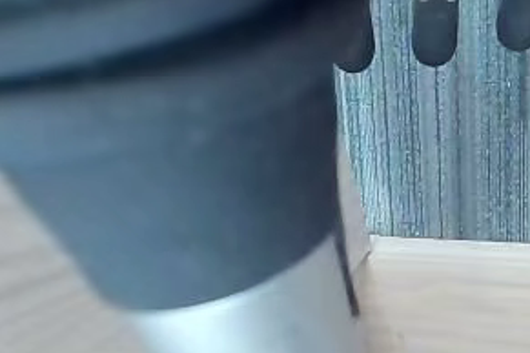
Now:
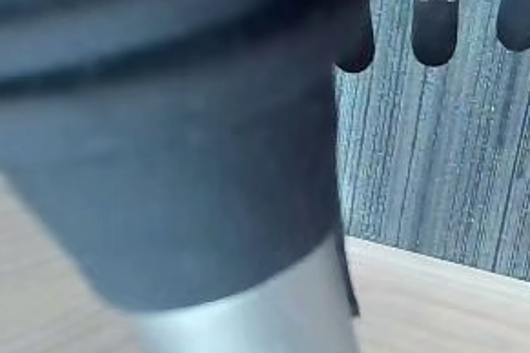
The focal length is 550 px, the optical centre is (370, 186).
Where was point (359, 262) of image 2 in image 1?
[407, 260]
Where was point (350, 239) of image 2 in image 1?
[389, 239]
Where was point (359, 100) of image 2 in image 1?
[377, 104]
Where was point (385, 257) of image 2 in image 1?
[434, 250]
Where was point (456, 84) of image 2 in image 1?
[468, 68]
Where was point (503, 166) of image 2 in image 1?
out of view
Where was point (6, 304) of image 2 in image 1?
out of view
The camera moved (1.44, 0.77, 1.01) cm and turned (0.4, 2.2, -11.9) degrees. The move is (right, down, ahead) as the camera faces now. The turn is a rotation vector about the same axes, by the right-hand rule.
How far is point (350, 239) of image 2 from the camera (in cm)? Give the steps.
Same point in image 1: (389, 239)
Lens distortion: small
Corrected for the turn = (389, 239) rotated by (-0.4, -2.2, 11.9) degrees = (356, 243)
Parallax in x = 356 − 350 = 6 px, too small to triangulate
Estimated depth ≈ 64.8 cm
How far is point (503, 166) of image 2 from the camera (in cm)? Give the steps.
Same point in image 1: out of view, so can't triangulate
Estimated depth ≈ 59.3 cm
